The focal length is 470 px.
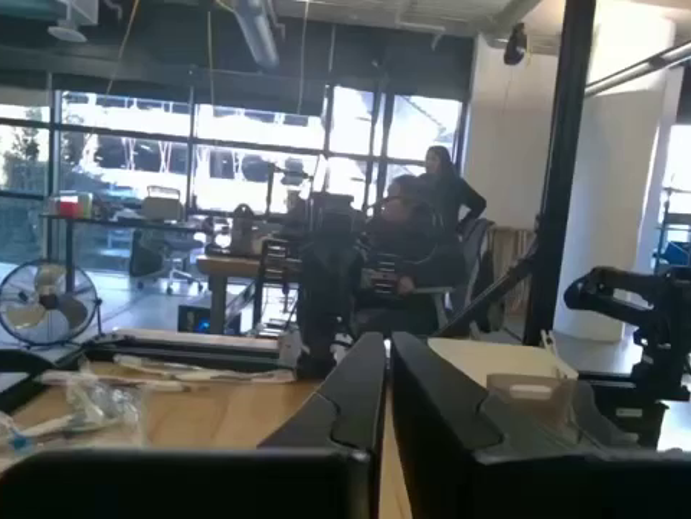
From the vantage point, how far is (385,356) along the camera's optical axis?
0.297 feet

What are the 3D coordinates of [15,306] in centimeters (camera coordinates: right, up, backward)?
(-207.8, -29.5, -293.0)

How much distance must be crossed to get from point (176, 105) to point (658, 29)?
4.271 meters

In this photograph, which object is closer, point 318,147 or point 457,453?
point 457,453

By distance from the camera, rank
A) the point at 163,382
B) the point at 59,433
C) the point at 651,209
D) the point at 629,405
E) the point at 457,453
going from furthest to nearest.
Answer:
the point at 651,209 > the point at 629,405 > the point at 163,382 > the point at 59,433 > the point at 457,453

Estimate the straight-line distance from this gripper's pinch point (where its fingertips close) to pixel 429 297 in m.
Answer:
2.328

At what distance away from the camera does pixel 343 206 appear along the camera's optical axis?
0.736 metres

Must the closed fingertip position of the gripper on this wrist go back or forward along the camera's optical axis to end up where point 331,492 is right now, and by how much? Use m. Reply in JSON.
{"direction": "back", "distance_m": 0.075}

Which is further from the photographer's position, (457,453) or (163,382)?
(163,382)

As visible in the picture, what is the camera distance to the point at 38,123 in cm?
442.8

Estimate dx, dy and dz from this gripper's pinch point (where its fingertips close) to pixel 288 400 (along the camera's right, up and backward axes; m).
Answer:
(-0.092, -0.179, -0.551)

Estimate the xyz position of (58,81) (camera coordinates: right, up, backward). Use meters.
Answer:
(-2.712, 1.679, -4.413)

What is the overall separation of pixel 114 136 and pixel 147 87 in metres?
0.567

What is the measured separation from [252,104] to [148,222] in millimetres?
1506

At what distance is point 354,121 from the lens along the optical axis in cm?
472.1

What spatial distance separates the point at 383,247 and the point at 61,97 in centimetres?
389.5

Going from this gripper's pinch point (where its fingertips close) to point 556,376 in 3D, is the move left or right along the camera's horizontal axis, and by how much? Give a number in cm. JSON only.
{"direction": "right", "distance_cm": 28.1}

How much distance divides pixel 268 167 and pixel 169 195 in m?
0.975

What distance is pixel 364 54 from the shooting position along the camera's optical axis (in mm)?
4664

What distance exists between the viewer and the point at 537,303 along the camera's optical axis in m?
0.762

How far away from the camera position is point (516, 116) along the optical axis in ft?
15.387

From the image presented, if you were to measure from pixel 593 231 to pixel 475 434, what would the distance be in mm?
5022

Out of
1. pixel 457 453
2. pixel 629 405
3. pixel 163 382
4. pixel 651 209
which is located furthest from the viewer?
pixel 651 209

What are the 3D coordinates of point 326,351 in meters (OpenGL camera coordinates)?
(-0.031, -0.149, -0.759)

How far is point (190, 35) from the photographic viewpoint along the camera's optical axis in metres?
4.469

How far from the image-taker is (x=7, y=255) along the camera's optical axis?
14.662ft
